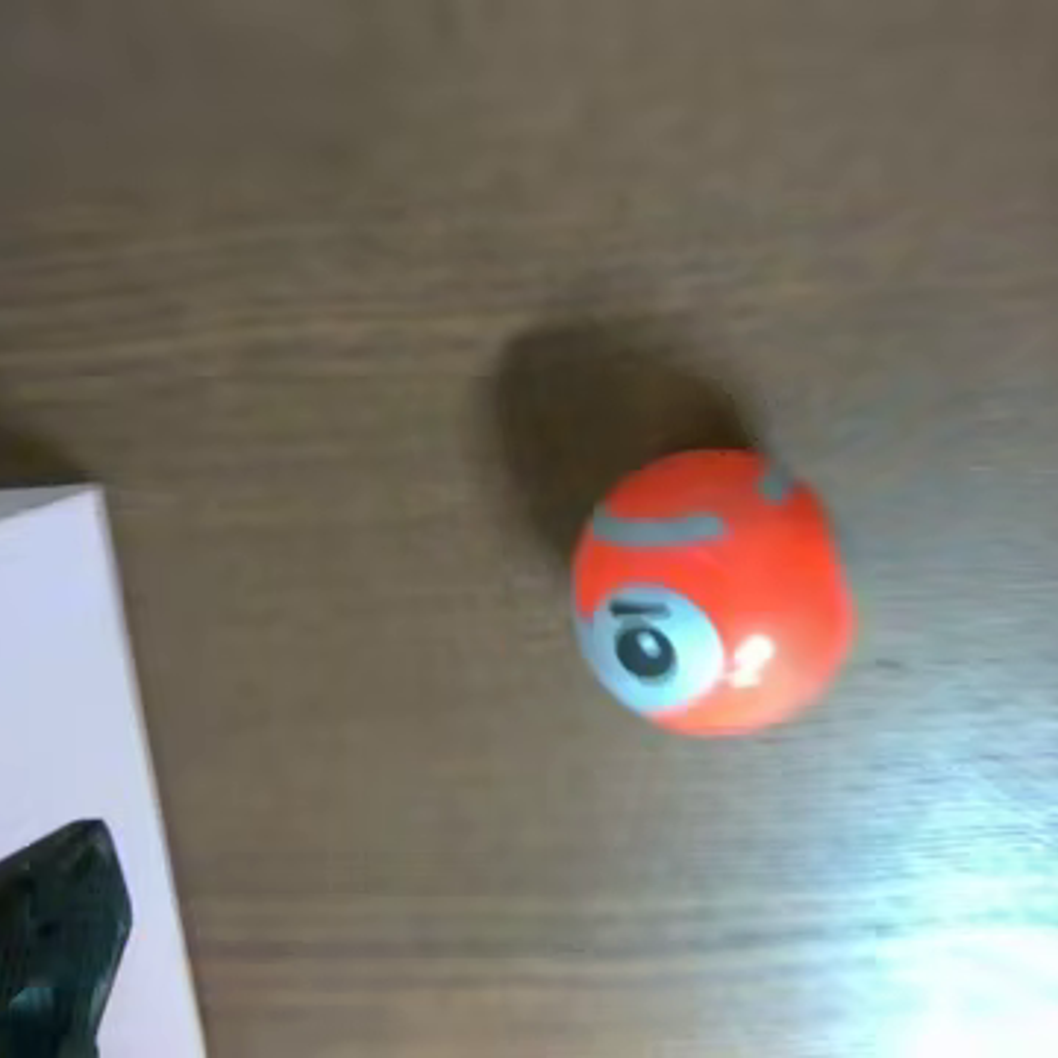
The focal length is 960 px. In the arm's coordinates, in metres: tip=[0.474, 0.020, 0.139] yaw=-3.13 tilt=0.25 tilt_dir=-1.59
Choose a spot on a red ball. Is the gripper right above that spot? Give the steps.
Red ball: pixel (715, 603)
Spot straight below the gripper: (583, 607)
Gap right in the picture ≈ 0.025 m
Gap up in the picture ≈ 0.004 m
Picture right, in the arm's axes = (cos(yaw), sin(yaw)) = (cos(-3.13), sin(-3.13)) = (-1.000, -0.012)
Picture up, in the arm's axes = (-sin(yaw), cos(yaw)) = (0.012, -1.000)
Move = gap right × picture right + gap up × picture up = 0.025 × (-1.000, -0.012) + 0.004 × (0.012, -1.000) = (-0.025, -0.004) m
Target = tip + move = (0.474, 0.020) + (-0.025, -0.004) = (0.449, 0.016) m
Distance to move = √((-0.025)² + (-0.004)²) = 0.025 m
Lined up (within 0.02 m)? 0.025 ≥ 0.02, so no
